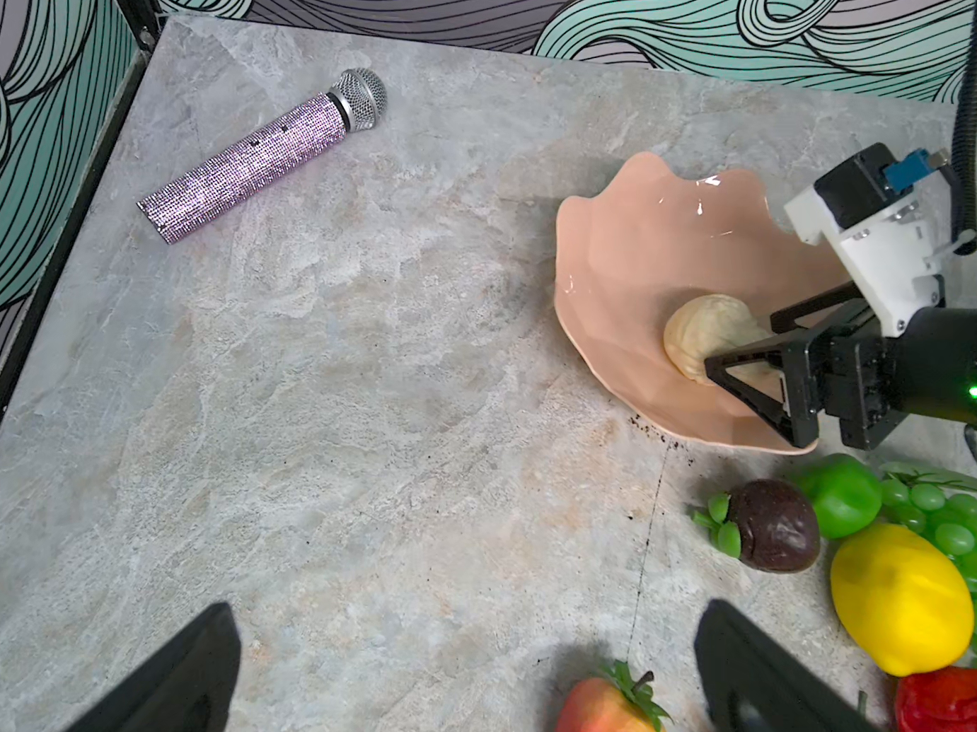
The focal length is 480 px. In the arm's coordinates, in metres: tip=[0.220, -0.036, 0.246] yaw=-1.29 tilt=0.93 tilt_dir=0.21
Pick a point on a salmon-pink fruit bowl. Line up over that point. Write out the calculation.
Salmon-pink fruit bowl: pixel (668, 240)
Spot straight below the gripper: (425, 608)
Gap right in the image ≈ 0.212 m
Gap up in the image ≈ 0.281 m
Image right, in the arm's axes = (cos(yaw), sin(yaw)) = (cos(-1.29), sin(-1.29)) = (0.277, -0.961)
Image up, in the arm's axes = (-sin(yaw), cos(yaw)) = (0.961, 0.277)
Move = gap right × image right + gap up × image up = 0.212 × (0.277, -0.961) + 0.281 × (0.961, 0.277) = (0.329, -0.126) m
New position = tip + move = (0.220, -0.036) + (0.329, -0.126) = (0.549, -0.162) m
Length of the move = √(0.329² + (-0.126)²) = 0.352 m
Lined up before the move (within 0.02 m)? 0.352 ≥ 0.02, so no
